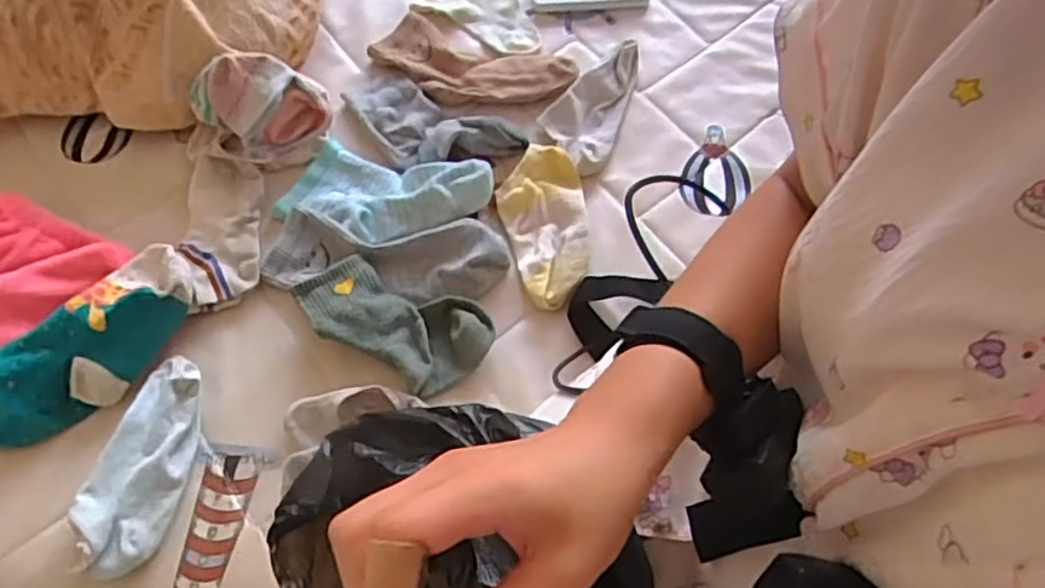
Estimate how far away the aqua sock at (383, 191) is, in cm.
67.3
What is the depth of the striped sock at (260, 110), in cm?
68.1
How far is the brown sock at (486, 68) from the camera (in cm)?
75.5
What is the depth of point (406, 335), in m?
0.616
